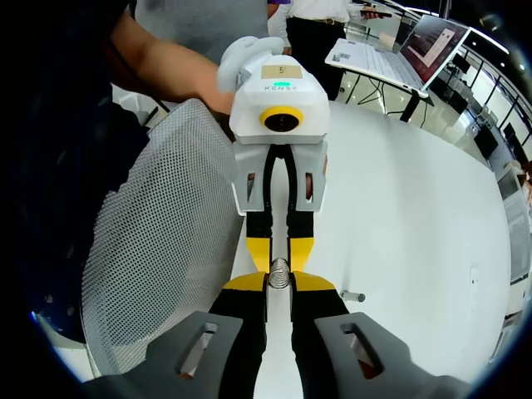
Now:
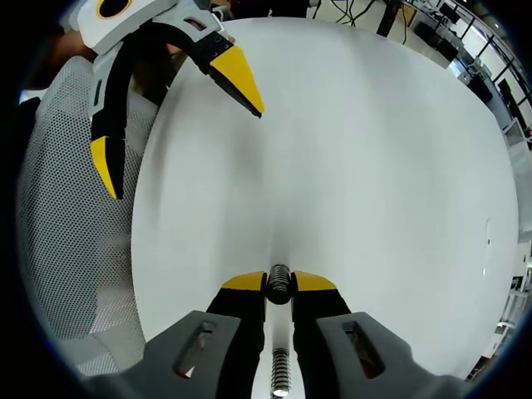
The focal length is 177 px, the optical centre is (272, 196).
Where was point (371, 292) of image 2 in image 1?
[388, 310]
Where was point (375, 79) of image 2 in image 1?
[401, 173]
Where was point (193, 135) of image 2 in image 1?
hidden
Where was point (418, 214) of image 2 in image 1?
[417, 266]
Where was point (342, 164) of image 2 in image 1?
[377, 237]
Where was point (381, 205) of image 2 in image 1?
[396, 261]
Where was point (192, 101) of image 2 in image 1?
[285, 177]
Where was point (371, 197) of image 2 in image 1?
[391, 256]
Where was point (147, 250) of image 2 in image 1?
hidden
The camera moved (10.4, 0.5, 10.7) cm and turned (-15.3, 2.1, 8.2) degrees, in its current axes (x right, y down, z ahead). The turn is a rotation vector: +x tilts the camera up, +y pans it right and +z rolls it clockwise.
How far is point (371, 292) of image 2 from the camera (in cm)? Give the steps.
Match in image 1: (388, 310)
Lens distortion: too large to triangulate
Depth: about 13.6 cm
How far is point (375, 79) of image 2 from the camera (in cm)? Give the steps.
Match in image 1: (401, 173)
Lens distortion: too large to triangulate
Depth: about 19.3 cm
